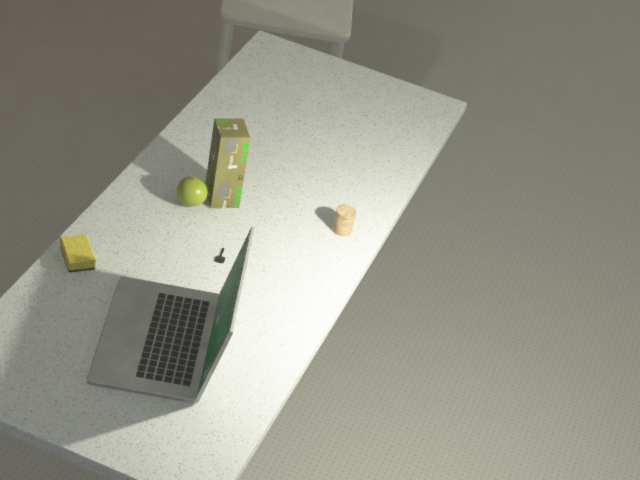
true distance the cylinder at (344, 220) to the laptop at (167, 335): 0.57 m
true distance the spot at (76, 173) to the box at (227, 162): 1.37 m
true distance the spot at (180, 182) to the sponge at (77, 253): 0.34 m
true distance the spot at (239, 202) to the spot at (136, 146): 1.41 m
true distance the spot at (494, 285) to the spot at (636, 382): 0.54 m
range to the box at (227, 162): 3.11 m
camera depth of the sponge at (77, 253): 2.94 m
